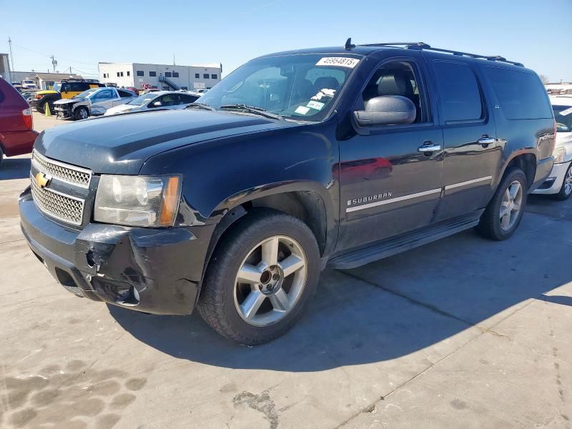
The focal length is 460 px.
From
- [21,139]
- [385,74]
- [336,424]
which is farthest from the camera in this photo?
[21,139]

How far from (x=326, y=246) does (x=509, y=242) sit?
305 cm

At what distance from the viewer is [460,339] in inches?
123

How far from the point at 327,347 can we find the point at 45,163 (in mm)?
2168

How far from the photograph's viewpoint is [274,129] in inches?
113

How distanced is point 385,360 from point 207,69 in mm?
69211

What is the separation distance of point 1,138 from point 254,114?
7.17 metres

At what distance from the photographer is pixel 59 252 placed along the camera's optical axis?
258 cm

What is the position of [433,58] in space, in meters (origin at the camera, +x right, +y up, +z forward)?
(1.31, 1.39, 4.06)

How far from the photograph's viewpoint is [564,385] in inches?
105

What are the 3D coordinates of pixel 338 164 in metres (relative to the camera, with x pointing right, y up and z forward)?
(0.36, 0.34, 3.10)

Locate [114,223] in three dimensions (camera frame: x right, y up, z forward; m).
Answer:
(-0.91, -0.05, 2.42)

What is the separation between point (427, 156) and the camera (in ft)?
12.3

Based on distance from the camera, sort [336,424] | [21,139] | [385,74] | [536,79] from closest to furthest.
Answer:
[336,424], [385,74], [536,79], [21,139]

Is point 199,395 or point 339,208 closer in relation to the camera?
point 199,395

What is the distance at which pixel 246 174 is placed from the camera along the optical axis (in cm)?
261

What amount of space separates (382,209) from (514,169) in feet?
8.00

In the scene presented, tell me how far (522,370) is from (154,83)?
2557 inches

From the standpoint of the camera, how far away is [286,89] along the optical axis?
3625mm

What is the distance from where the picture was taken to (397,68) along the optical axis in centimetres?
376

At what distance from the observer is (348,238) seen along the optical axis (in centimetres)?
341

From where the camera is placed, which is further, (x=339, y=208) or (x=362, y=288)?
(x=362, y=288)

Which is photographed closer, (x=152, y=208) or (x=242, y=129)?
(x=152, y=208)
